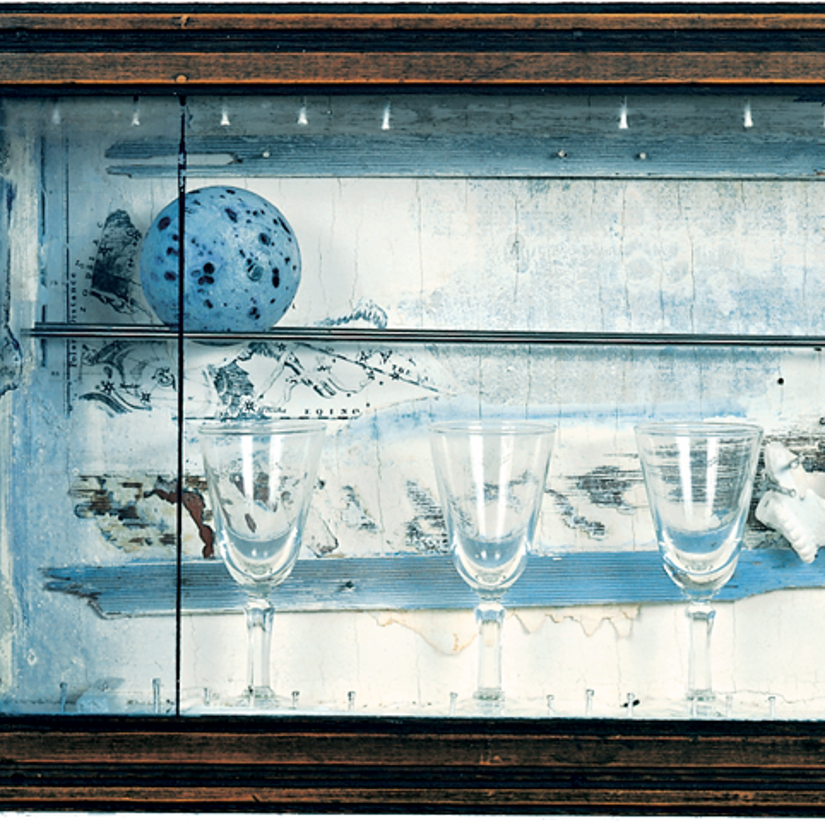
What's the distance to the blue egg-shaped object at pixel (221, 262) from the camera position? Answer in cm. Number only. 53.7
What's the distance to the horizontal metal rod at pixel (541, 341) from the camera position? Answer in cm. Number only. 56.2
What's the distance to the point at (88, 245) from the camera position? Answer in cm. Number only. 55.8
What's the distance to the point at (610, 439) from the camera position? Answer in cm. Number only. 57.1
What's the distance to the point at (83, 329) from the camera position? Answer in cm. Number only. 55.8
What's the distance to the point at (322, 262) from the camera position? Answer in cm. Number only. 56.6
